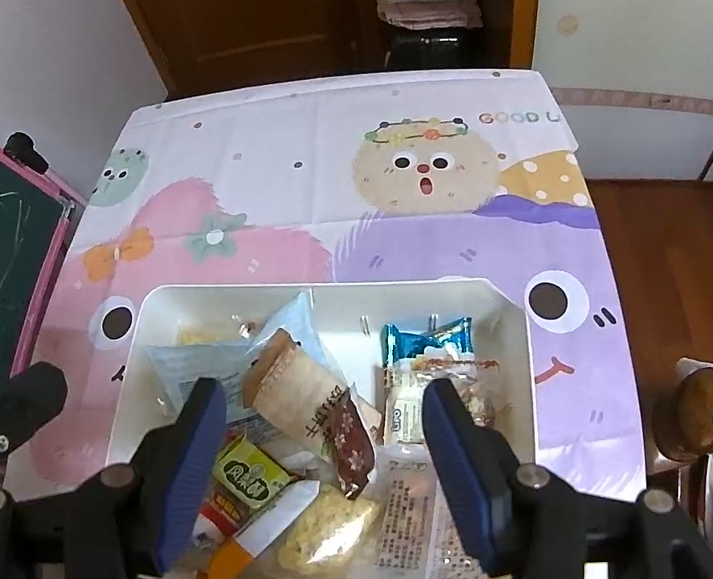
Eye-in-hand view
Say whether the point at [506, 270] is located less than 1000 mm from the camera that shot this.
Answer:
yes
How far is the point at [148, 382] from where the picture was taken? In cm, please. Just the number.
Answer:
36.1
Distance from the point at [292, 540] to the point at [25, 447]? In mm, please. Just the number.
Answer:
343
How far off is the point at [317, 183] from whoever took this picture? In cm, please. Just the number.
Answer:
52.2
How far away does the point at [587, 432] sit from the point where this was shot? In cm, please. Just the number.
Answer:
34.8
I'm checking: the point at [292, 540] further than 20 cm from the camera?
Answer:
yes
